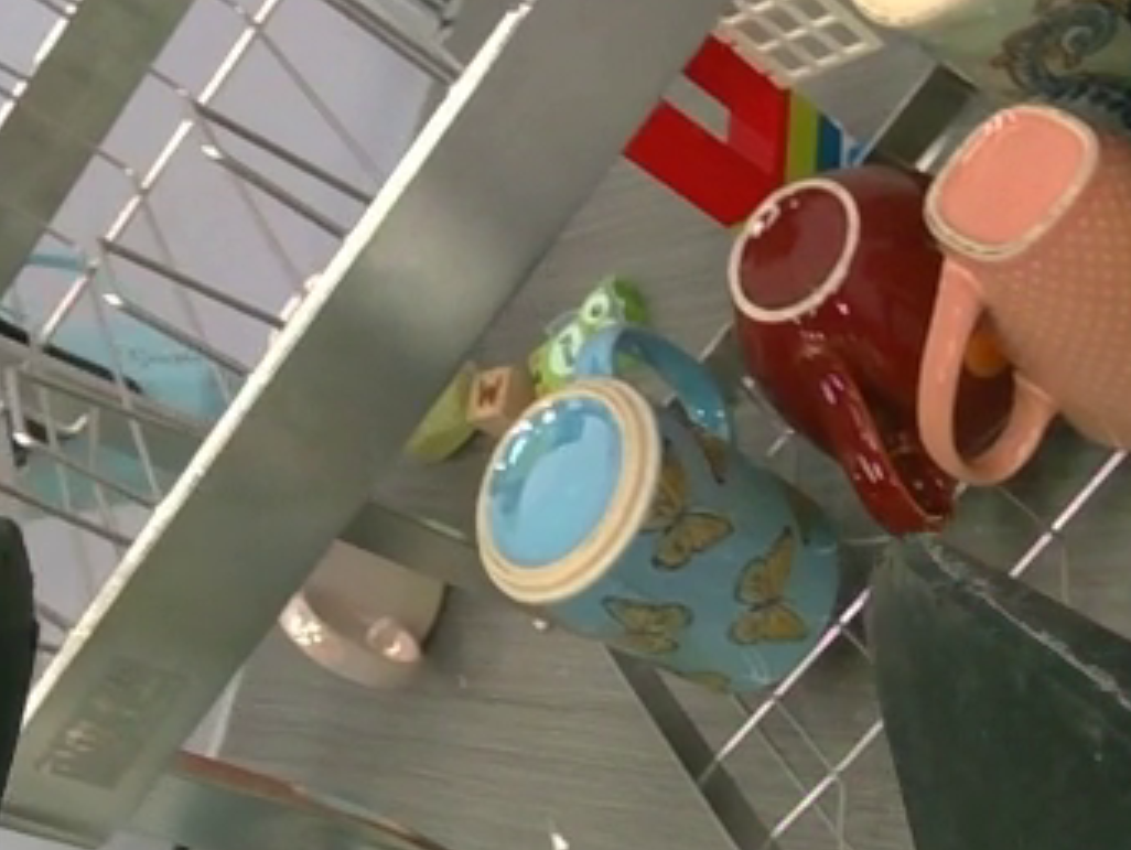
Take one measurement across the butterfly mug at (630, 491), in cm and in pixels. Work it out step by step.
Physical size ~ 13.4 cm
Opposite edges: (515, 427), (835, 607)
Apparent size = sqrt((835 - 515)**2 + (607 - 427)**2) = 367 px
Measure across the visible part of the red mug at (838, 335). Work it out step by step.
Physical size ~ 10.6 cm
Opposite edges: (829, 174), (847, 478)
Apparent size = sqrt((847 - 829)**2 + (478 - 174)**2) = 305 px
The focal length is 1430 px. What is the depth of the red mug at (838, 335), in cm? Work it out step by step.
Distance from the camera = focal length * physical size / apparent size = 1430 * 10.6 / 305 = 49.7 cm
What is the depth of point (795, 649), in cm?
52.3
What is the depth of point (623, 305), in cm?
75.3
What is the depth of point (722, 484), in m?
0.495
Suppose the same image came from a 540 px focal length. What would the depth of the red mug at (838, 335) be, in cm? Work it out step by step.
Distance from the camera = focal length * physical size / apparent size = 540 * 10.6 / 305 = 18.8 cm
